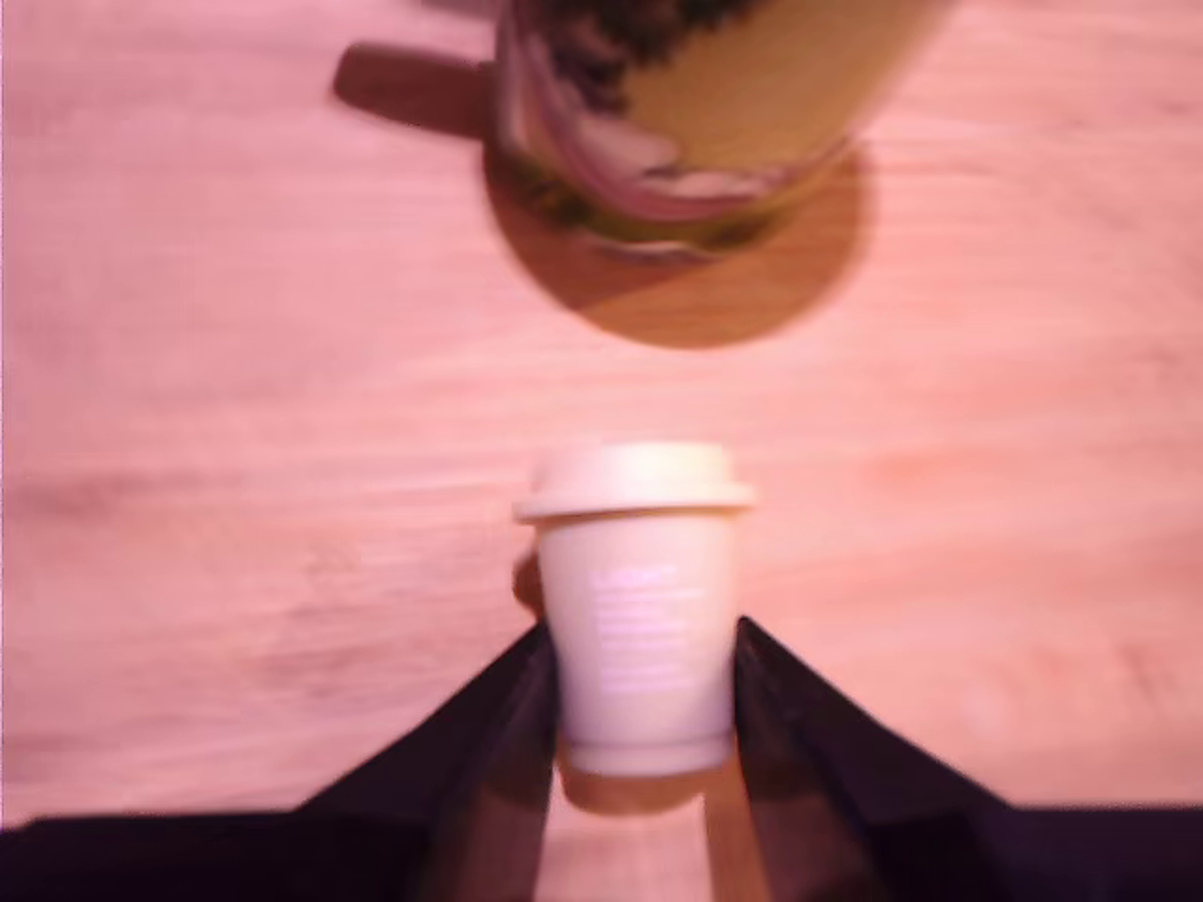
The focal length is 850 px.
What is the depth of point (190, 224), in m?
0.16
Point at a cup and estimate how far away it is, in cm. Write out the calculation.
Pixel: (632, 517)
Opposite edges: (634, 444), (634, 775)
Span in the image = 775 - 444 = 331 px
Physical span ≈ 4.3 cm
Distance from the camera = focal length × physical span / span in the image = 850 × 4.3 / 331 = 11.0 cm
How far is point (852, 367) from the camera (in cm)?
17.5
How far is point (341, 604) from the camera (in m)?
0.14
